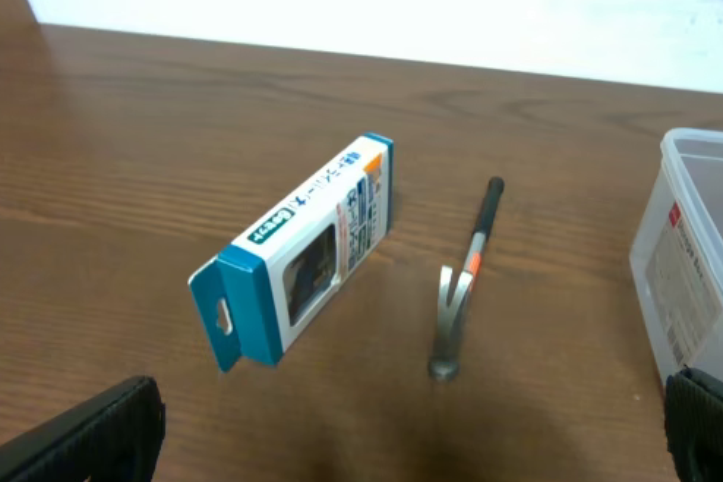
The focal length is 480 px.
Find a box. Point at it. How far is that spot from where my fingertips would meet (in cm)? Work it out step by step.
Where the fingertips would meet: at (424, 396), depth ≈ 9.5 cm
Box: at (265, 286), depth ≈ 22.6 cm
Forward = object depth - fingertip depth = 22.6 - 9.5 = 13.1 cm
Right of the fingertips ≈ -7.7 cm
Down from the fingertips ≈ -0.6 cm
Straight-line distance = √(forward² + right² + down²) = √(13.1² + (-7.7)² + (-0.6)²) = 15.2 cm
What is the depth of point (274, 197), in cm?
37.7
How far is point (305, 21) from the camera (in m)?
0.58
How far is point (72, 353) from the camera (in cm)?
26.1
